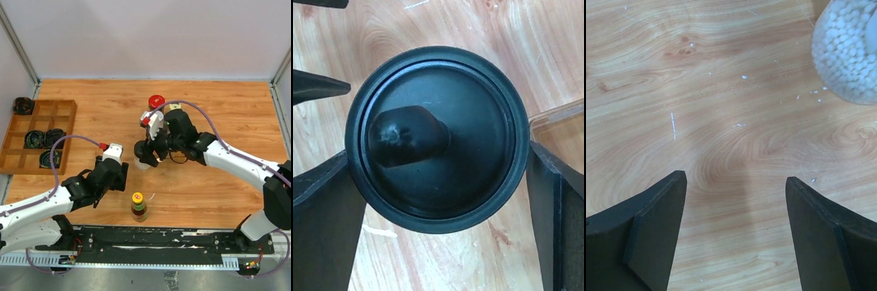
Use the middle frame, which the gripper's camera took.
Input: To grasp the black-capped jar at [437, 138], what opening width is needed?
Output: From the image, the width of the black-capped jar at [437, 138] is estimated at 0.060 meters.
